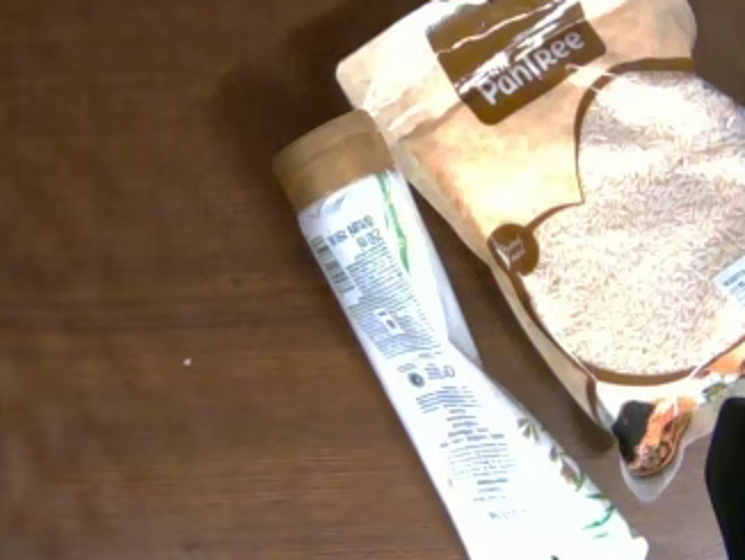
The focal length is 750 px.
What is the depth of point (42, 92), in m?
0.352
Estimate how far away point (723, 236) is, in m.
0.322
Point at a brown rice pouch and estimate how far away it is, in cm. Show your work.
Position in the image: (602, 172)
Edge pixels: (497, 279), (735, 106)
Span in pixels = sqrt((735 - 497)^2 + (279 - 106)^2) = 294 px
Actual span: about 13.1 cm
Depth = focal length * actual span / span in pixels = 750 * 13.1 / 294 = 33.4 cm
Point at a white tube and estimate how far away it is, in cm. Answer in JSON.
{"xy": [545, 533], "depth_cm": 30.1}
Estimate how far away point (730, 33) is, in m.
0.356
